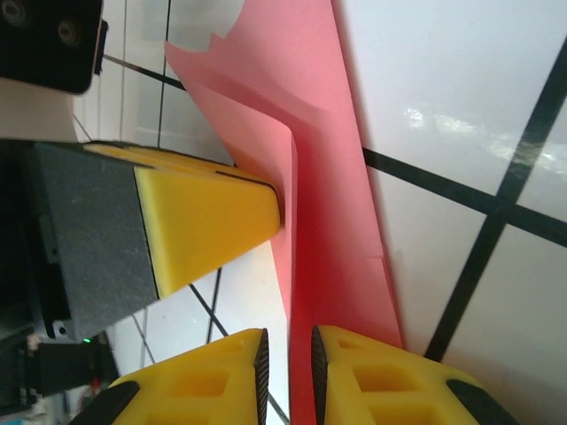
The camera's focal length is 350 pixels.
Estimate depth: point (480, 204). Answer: 2.7 inches or so.
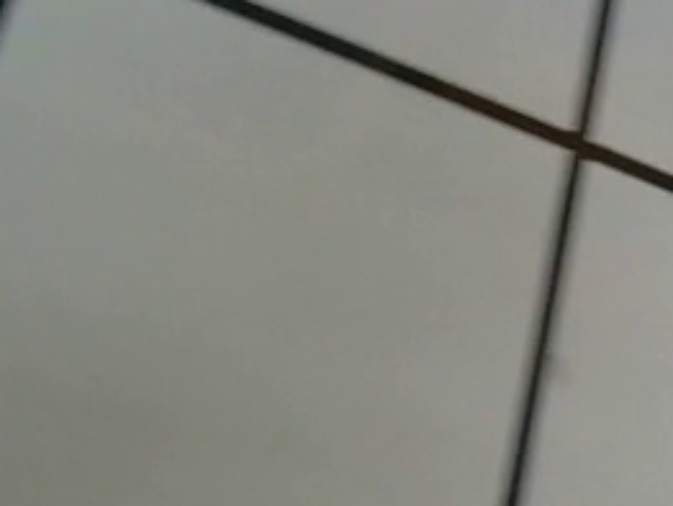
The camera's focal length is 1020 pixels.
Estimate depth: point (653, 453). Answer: 7.0 inches or so.
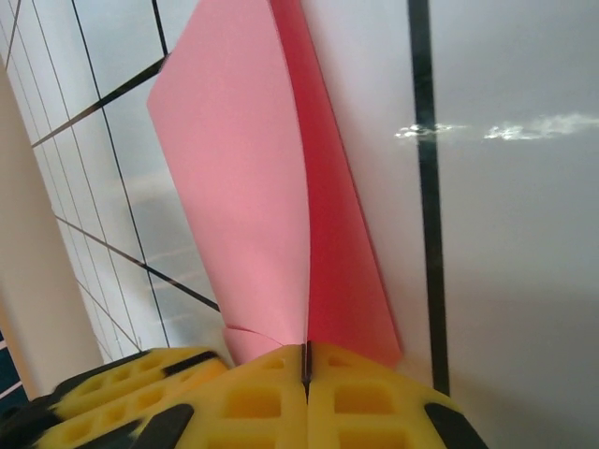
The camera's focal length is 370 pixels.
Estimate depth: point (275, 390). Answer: 2.7 inches or so.
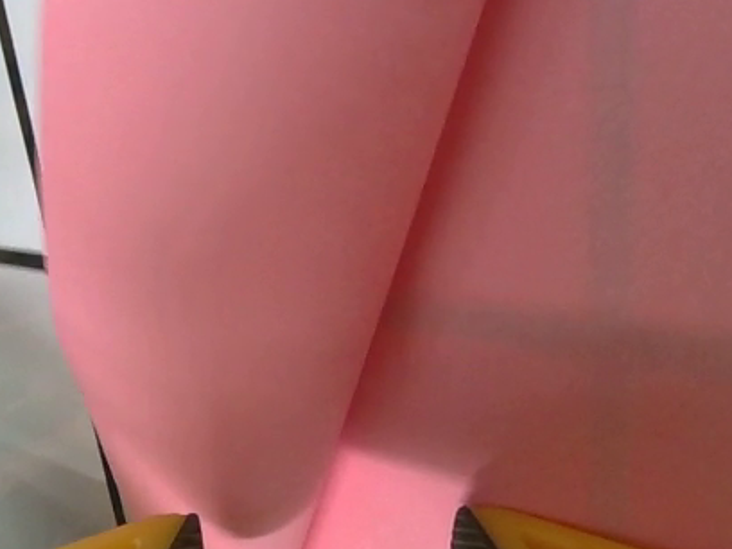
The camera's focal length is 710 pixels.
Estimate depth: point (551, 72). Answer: 2.8 inches or so.
